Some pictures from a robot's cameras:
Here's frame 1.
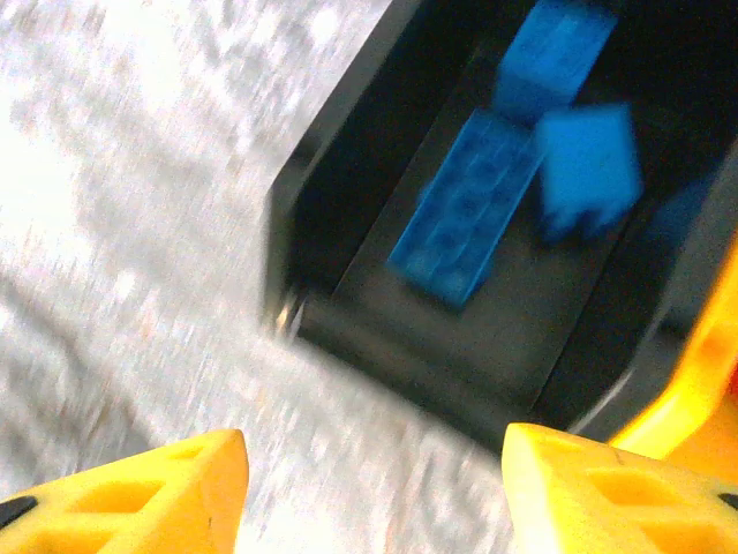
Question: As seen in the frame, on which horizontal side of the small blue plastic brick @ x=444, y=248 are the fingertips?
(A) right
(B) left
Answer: B

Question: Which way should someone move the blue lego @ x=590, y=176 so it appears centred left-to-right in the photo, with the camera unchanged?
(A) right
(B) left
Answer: B

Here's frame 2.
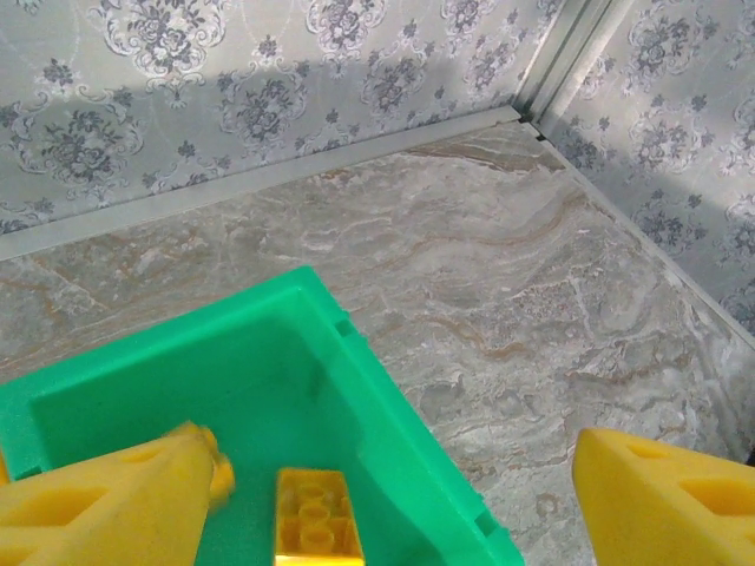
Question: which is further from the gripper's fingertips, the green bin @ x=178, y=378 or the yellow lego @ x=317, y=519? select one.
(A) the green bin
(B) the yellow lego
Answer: A

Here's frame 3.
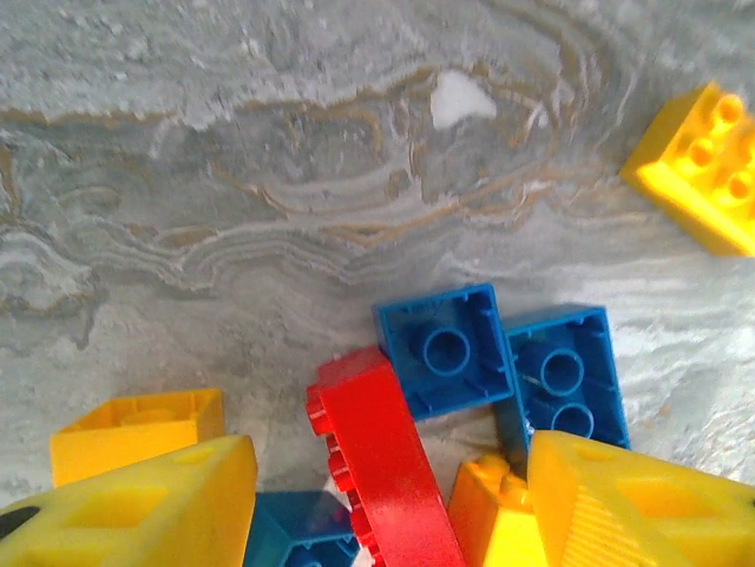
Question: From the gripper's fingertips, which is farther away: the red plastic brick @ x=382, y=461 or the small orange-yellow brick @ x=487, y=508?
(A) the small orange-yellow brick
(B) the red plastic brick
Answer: A

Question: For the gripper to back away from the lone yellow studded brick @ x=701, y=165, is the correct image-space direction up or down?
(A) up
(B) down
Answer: B

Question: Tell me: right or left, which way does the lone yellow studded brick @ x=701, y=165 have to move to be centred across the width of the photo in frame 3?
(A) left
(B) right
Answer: A

